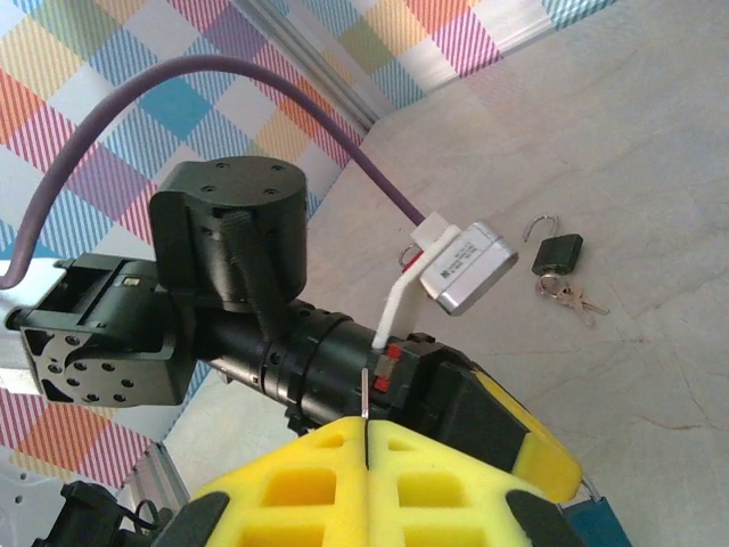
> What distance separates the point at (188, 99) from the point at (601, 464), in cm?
about 78.7 cm
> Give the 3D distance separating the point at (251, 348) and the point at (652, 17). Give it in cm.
about 49.5 cm
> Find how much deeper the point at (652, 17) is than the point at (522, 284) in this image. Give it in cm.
about 8.8 cm
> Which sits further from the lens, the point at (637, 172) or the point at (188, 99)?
the point at (188, 99)
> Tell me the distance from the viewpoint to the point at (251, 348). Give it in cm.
about 22.5 cm
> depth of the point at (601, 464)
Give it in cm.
about 23.0 cm
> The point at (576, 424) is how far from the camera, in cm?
about 25.2 cm
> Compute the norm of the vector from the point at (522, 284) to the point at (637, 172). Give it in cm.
about 11.7 cm
